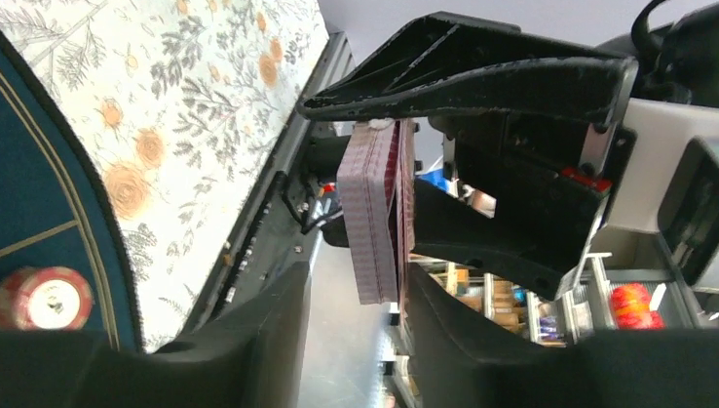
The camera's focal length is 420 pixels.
> What's the distance from my viewpoint to the surface at (378, 87), in cm? Number only.
17.7
> How far away from the viewer does the surface at (10, 305) sit, in cm? Number only.
20.8
> Am I right that the surface at (514, 322) is closer to the camera than the surface at (215, 101), or not? (yes/no)
no
> Work out how far the surface at (355, 355) is from the camera's viewpoint. In cm, please. Number only.
69.5
> does the surface at (485, 243) sit further than 50 centimetres away from the lens
(yes/no)
no
> What's the z-distance of the surface at (250, 89) from the camera, in cm? Number only.
46.5
